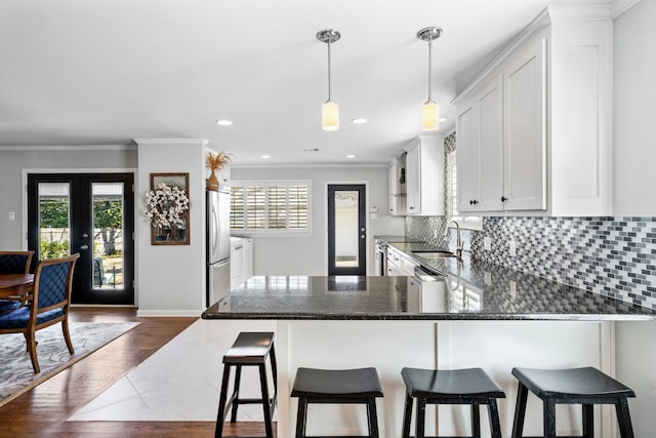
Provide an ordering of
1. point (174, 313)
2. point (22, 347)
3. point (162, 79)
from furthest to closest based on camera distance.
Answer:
point (174, 313), point (22, 347), point (162, 79)

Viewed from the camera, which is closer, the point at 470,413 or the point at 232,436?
the point at 470,413

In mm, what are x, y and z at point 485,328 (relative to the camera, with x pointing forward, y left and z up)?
(1862, -763, -532)

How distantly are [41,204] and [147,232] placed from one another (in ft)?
6.11

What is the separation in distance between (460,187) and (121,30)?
96.5 inches

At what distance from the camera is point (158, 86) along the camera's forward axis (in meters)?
2.91

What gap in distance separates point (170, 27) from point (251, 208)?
5407mm

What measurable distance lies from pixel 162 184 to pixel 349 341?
3.80m

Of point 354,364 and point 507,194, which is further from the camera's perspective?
point 507,194

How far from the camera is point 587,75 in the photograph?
1815 mm

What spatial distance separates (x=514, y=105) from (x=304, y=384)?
5.95 feet

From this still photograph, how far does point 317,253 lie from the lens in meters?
7.26

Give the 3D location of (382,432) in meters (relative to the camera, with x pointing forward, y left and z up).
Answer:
(1.88, -0.27, -1.05)

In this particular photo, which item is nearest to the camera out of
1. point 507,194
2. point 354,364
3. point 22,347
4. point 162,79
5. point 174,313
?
point 354,364

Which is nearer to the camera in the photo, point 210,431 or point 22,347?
point 210,431

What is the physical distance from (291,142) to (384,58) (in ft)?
9.17

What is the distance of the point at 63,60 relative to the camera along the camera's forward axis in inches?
96.1

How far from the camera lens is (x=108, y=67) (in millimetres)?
2547

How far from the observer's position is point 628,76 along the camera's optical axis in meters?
1.71

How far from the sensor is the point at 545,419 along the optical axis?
1.48 m

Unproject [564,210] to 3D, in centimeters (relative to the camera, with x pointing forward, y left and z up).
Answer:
(183, -113, 4)

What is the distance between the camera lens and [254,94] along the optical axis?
10.3 ft

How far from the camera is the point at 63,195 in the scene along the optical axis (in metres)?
5.38
